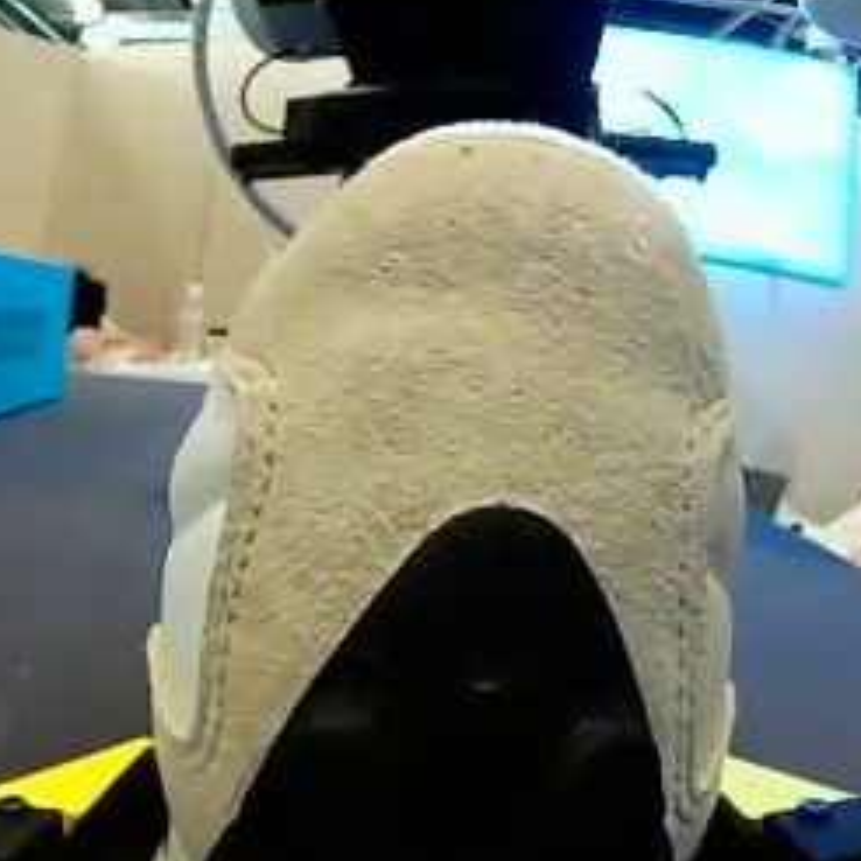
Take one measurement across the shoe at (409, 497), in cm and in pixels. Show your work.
True span ≈ 7.0 cm
Edges: (172, 508), (739, 484)
Span in the image = sqrt((739 - 172)^2 + (508 - 484)^2) = 568 px
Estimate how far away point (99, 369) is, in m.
1.62
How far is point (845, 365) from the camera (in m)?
2.14
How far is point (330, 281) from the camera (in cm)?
8.4
